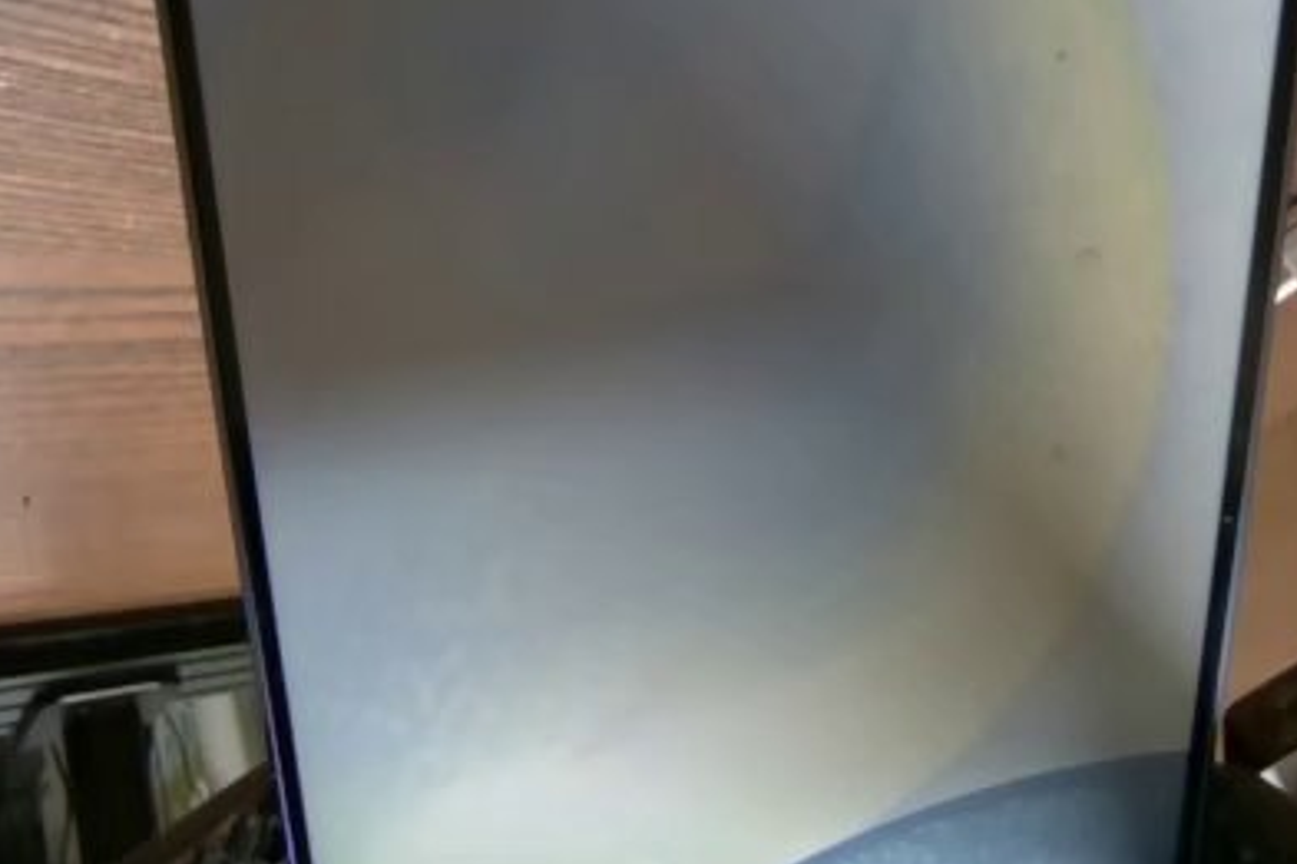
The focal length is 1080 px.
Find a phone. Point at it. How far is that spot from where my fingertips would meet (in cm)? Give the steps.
Where the fingertips would meet: at (749, 814), depth ≈ 9.5 cm
Phone: at (739, 147), depth ≈ 6.3 cm
Forward = object depth − fingertip depth = 6.3 − 9.5 = -3.2 cm
Right of the fingertips ≈ 0.0 cm
Down from the fingertips ≈ -5.0 cm
Total distance = √(forward² + right² + down²) = √((-3.2)² + 0.0² + (-5.0)²) = 5.9 cm
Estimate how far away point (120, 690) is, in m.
0.380
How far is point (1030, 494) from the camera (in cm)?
7.1
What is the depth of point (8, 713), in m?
0.364
